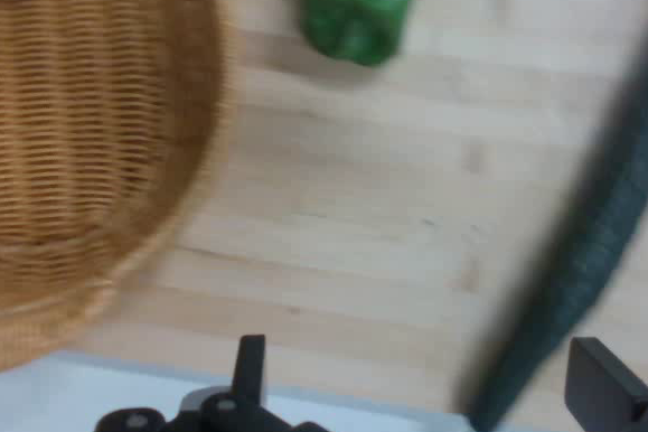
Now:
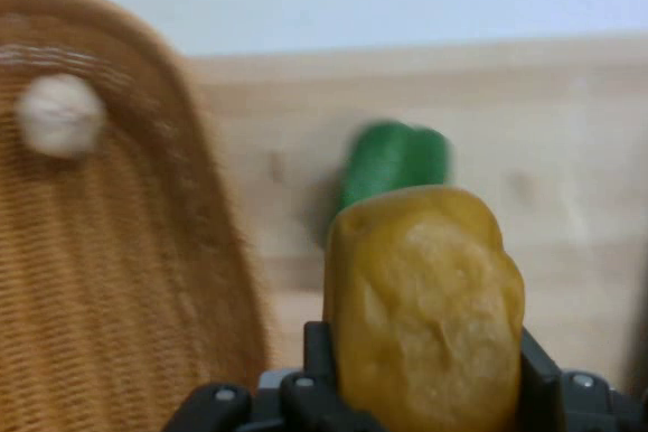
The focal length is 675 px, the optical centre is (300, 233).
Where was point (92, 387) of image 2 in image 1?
[59, 113]
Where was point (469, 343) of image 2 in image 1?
out of view
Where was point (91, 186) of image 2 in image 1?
out of view
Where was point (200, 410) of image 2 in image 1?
on the gripper
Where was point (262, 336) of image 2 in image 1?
[222, 70]
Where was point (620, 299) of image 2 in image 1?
[571, 124]
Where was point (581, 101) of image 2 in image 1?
out of view
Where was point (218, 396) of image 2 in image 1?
on the gripper
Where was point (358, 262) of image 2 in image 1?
out of view
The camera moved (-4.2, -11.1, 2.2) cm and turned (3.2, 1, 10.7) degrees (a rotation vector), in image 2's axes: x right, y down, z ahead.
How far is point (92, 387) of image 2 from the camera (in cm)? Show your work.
Match in image 1: (59, 113)
Lens distortion: small
Without the rotation = (59, 113) rotated by (-3.2, -1, -10.7) degrees = (33, 198)
Parallax in y = 198 - 387 = -189 px
Pixels from centre = 198 - 233 = -35 px
Depth = (focal length × move down - pixels from centre × move ahead) / parallax = (675 × (-11.1) - (-35) × 2.2) / (-189) = (-7492.5 - (-77)) / (-189) = -7415.5 / (-189) = 39.2 cm
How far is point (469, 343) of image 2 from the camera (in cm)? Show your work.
Match in image 1: out of view, so can't triangulate
Estimated depth ≈ 14.4 cm
